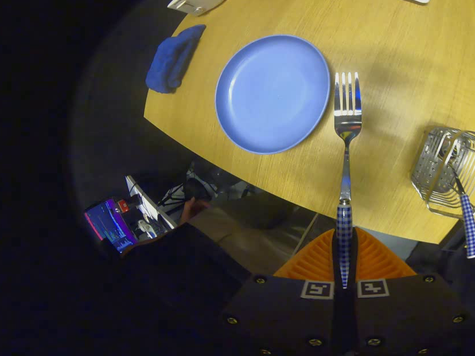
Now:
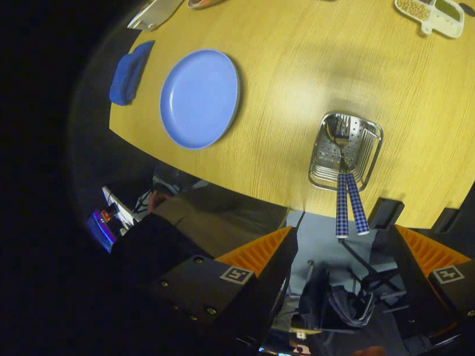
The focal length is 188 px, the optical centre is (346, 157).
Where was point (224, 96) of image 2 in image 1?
[305, 93]
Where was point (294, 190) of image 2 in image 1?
[381, 210]
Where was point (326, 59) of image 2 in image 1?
[428, 66]
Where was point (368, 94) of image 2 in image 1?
[468, 110]
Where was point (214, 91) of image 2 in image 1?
[290, 86]
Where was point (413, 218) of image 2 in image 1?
out of view
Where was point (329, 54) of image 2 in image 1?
[430, 61]
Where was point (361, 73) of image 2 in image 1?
[462, 86]
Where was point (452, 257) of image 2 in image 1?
on the gripper
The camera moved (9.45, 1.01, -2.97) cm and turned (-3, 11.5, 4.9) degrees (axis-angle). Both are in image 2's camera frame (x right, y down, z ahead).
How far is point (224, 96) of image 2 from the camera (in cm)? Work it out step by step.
In image 1: (305, 93)
Lens distortion: too large to triangulate
Depth by eye: about 26.6 cm
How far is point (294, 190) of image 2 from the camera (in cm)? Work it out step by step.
In image 1: (381, 210)
Lens distortion: too large to triangulate
Depth by eye: about 33.3 cm
